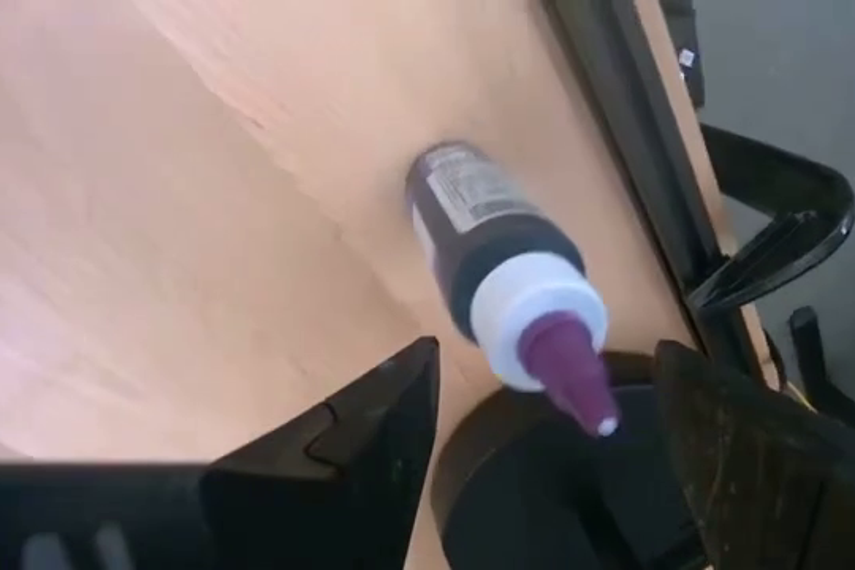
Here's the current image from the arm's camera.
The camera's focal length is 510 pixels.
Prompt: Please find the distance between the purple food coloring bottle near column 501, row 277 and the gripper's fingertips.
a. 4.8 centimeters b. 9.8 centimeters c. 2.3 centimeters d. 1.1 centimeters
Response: c

